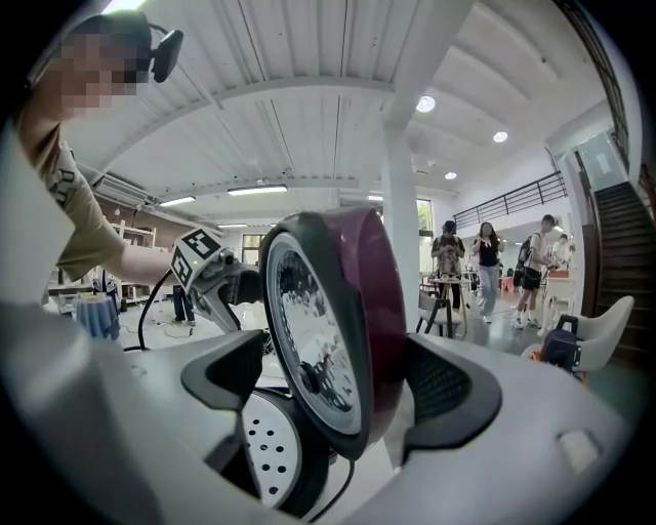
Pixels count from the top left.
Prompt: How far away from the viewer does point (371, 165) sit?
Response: about 2.00m

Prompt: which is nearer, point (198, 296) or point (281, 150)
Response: point (198, 296)

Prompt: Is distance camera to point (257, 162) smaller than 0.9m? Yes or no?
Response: no

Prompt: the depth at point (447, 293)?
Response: about 1.95m

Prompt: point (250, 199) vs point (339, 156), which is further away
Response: point (250, 199)

